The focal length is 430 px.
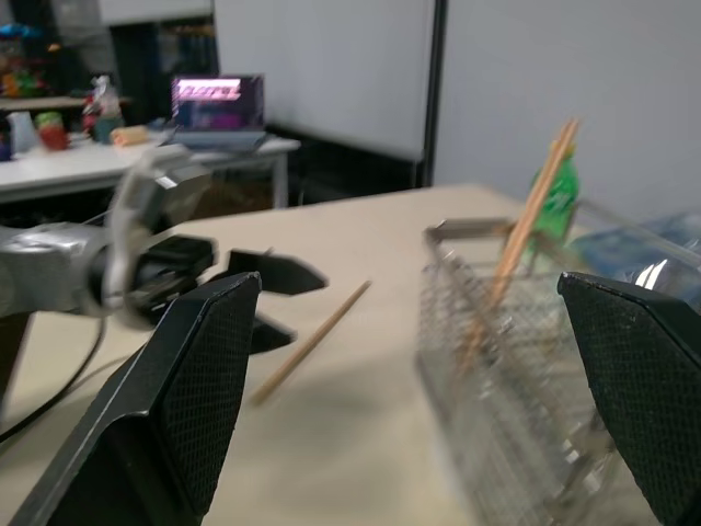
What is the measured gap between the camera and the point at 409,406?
1.183ft

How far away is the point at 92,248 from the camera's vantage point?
281mm

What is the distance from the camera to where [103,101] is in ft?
4.356

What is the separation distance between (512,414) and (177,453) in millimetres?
231

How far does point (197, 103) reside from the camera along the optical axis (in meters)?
1.260

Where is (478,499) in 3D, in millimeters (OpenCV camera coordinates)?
(82, 148, 269)

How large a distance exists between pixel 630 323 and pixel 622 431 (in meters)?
0.020

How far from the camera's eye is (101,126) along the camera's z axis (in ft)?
4.271

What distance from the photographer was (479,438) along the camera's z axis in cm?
28.1

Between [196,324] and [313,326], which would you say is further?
[313,326]

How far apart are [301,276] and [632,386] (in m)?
0.241

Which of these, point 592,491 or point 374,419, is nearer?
point 592,491

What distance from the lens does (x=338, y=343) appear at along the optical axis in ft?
1.451

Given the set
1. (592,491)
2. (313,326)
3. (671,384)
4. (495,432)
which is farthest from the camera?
(313,326)

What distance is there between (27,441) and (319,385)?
229 mm

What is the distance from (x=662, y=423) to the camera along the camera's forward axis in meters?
0.068

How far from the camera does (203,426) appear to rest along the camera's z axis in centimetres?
6.8

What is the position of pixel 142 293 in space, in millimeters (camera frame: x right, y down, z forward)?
(-128, 19, 270)

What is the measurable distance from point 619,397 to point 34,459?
0.381m

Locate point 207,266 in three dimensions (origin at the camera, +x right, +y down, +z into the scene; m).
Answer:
(-0.096, 0.003, 0.299)

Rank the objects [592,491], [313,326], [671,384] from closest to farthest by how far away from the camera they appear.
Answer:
[671,384] → [592,491] → [313,326]

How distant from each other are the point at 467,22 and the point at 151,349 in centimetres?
103.7
